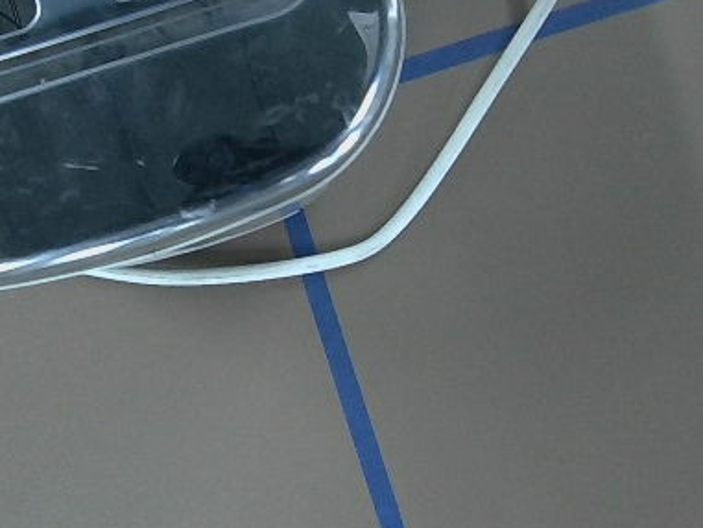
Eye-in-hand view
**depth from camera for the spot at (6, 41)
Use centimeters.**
19.3 centimeters

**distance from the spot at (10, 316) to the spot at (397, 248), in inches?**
6.9 inches

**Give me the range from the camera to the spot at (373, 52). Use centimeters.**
20.1 centimeters

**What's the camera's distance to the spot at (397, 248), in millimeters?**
385 millimeters

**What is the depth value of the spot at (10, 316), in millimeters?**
374 millimeters

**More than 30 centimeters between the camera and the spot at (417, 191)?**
yep

